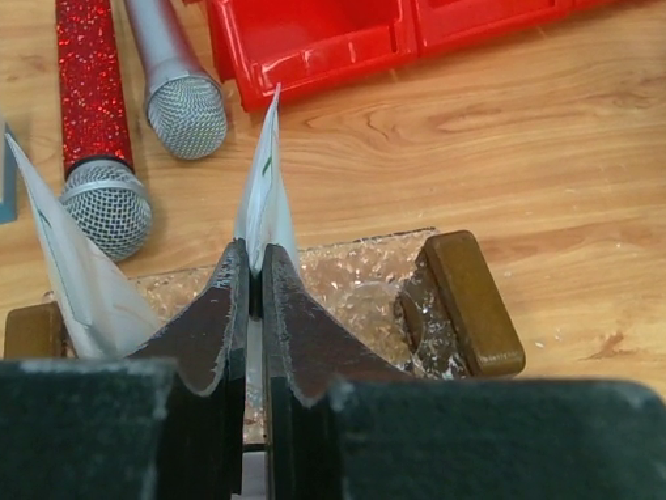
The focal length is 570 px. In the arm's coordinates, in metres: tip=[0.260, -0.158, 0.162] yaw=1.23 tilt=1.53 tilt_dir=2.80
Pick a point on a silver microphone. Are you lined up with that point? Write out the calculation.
Silver microphone: pixel (185, 106)
Where the gripper would land if lowered vertically: (257, 257)
Gap right in the image ≈ -0.044 m
Gap up in the image ≈ 0.155 m
Image right, in the arm's axes = (cos(yaw), sin(yaw)) = (cos(1.23), sin(1.23)) = (0.334, 0.942)
Image up, in the arm's axes = (-sin(yaw), cos(yaw)) = (-0.942, 0.334)
Move = gap right × image right + gap up × image up = -0.044 × (0.334, 0.942) + 0.155 × (-0.942, 0.334) = (-0.161, 0.010) m
New position = tip + move = (0.260, -0.158) + (-0.161, 0.010) = (0.099, -0.148) m
Length of the move = √((-0.161)² + 0.010²) = 0.161 m
Lined up (within 0.02 m)? 0.161 ≥ 0.02, so no
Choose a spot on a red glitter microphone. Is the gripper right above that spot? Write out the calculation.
Red glitter microphone: pixel (104, 199)
Where the gripper would land if lowered vertically: (257, 257)
Gap right in the image ≈ -0.079 m
Gap up in the image ≈ 0.090 m
Image right, in the arm's axes = (cos(yaw), sin(yaw)) = (cos(1.23), sin(1.23)) = (0.334, 0.942)
Image up, in the arm's axes = (-sin(yaw), cos(yaw)) = (-0.942, 0.334)
Move = gap right × image right + gap up × image up = -0.079 × (0.334, 0.942) + 0.090 × (-0.942, 0.334) = (-0.111, -0.044) m
New position = tip + move = (0.260, -0.158) + (-0.111, -0.044) = (0.149, -0.202) m
Length of the move = √((-0.111)² + (-0.044)²) = 0.119 m
Lined up (within 0.02 m)? 0.119 ≥ 0.02, so no
